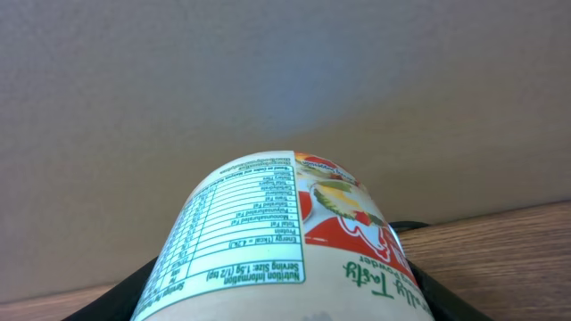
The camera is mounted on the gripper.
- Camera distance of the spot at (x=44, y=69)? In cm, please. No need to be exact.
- 16 centimeters
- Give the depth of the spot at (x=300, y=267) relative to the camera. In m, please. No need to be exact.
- 0.06 meters
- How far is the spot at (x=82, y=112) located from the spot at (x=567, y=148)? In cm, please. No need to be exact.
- 30 centimeters
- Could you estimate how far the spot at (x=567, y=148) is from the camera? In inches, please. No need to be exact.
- 7 inches
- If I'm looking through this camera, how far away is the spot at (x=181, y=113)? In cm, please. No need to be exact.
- 17 centimeters
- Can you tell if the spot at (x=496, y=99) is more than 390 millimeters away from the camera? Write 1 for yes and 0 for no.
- 0
